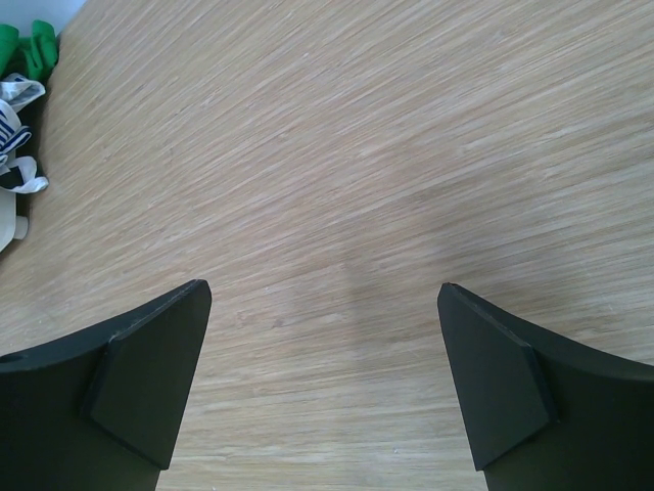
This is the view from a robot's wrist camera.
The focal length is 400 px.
> depth of point 177,247
[A] 32.4 centimeters [B] 16.5 centimeters
[A]
> How far away does point 464,162 sit from the point where this was shot?
[A] 4.3 centimeters [B] 43.2 centimeters [C] 20.1 centimeters [D] 9.3 centimeters
[C]
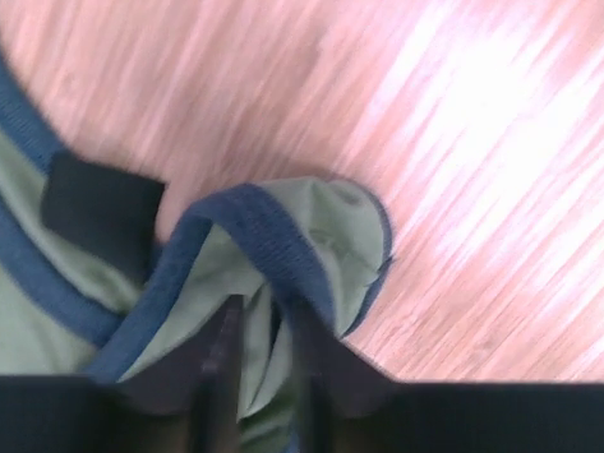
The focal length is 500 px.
> depth of point 516,287
[A] 18.0 centimeters [B] 86.6 centimeters [C] 39.5 centimeters
[A]
> How far away does point 250,296 sit from the point where this was shot?
[A] 32.1 centimeters [B] 9.4 centimeters [C] 5.1 centimeters [D] 17.4 centimeters
[D]
